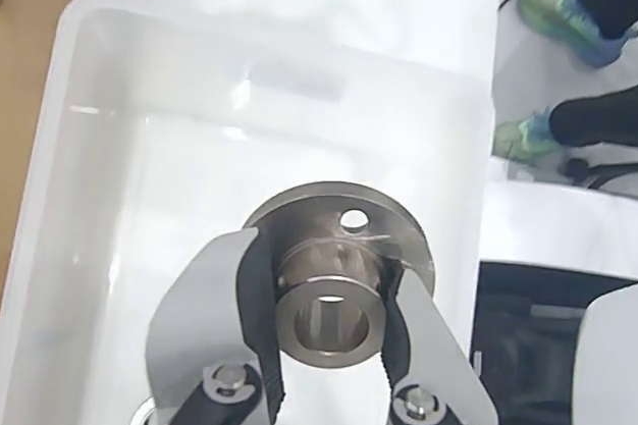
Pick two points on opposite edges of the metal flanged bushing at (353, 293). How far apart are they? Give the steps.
Actual size ≈ 4.7 cm
Opposite edges: (323, 182), (370, 356)
Apparent size = sqrt((370 - 323)^2 + (356 - 182)^2) = 180 px
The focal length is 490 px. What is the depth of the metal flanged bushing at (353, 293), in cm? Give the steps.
Depth = focal length * actual size / apparent size = 490 * 4.7 / 180 = 12.8 cm
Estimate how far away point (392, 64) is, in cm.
23.7
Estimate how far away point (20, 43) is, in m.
0.284
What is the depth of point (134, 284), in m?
0.289
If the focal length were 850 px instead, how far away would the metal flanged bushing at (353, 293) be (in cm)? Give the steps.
Depth = focal length * actual size / apparent size = 850 * 4.7 / 180 = 22.2 cm
